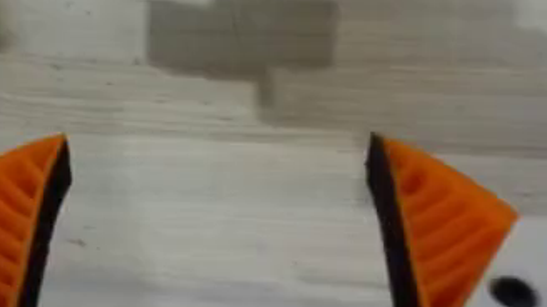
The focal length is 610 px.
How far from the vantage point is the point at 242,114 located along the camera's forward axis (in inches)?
12.75

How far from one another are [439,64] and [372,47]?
0.108 feet

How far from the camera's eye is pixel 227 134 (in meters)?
0.33

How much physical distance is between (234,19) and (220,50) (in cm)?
1.8

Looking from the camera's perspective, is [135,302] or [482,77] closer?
[482,77]

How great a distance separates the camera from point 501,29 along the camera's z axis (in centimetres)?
29.6

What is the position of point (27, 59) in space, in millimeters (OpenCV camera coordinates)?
(-133, -51, 318)

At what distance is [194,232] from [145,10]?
0.439ft

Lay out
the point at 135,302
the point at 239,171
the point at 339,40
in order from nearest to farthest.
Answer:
the point at 339,40
the point at 239,171
the point at 135,302

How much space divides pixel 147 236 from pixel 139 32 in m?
0.13

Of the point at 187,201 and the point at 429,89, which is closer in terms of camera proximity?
the point at 429,89

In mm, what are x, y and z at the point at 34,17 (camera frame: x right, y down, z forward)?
(-125, -71, 307)

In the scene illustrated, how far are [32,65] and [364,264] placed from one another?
0.22 metres

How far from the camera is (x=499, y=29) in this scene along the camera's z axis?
0.30m

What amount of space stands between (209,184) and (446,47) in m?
0.14

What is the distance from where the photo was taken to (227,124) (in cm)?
32.7

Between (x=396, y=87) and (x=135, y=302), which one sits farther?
(x=135, y=302)

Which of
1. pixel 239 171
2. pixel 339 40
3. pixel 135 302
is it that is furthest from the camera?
pixel 135 302

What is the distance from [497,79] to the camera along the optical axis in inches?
12.07

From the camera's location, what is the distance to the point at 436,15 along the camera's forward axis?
11.59 inches

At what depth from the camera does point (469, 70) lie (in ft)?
1.00

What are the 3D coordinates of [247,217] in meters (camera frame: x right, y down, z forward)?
(-0.015, 0.037, 0.353)

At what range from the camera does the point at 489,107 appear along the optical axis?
313mm
